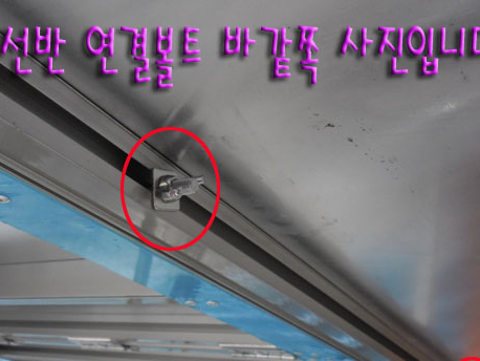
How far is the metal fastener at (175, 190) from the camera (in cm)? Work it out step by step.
Opposite edges: (151, 182), (203, 182)
Physical size ≈ 2.7 cm
Size in the image = 203 - 151 = 52 px
Focal length ≈ 540 px
Depth = focal length · physical size / size in the image = 540 · 2.7 / 52 = 28.0 cm
